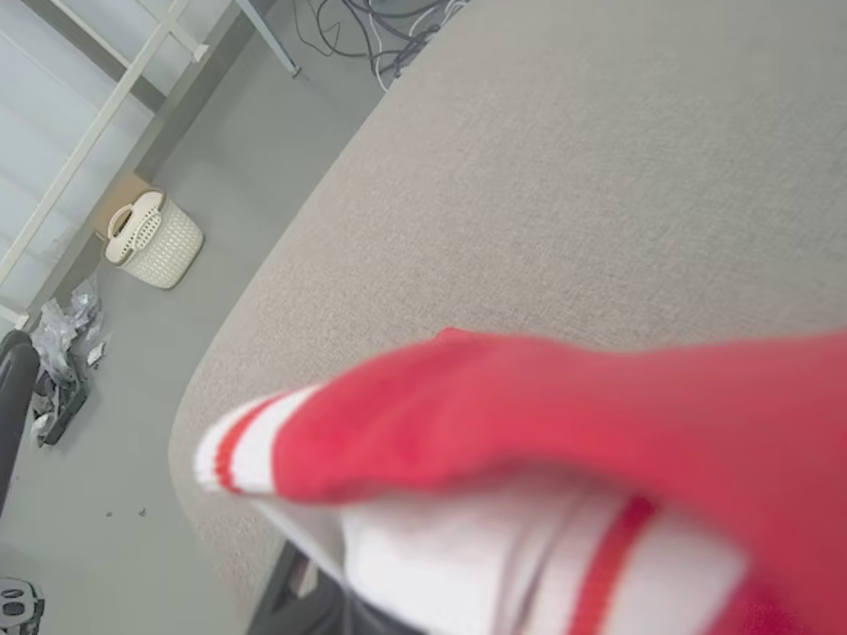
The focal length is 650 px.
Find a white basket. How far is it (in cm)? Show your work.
Pixel: (154, 238)
Endpoints: (129, 273), (174, 205)
Span in pixels = sqrt((174 - 129)^2 + (273 - 205)^2) = 82 px
Actual span ≈ 18.9 cm
Distance from the camera = focal length * actual span / span in pixels = 650 * 18.9 / 82 = 149.8 cm
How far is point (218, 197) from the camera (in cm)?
164.3
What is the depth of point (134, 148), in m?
1.966
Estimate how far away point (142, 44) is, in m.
1.909
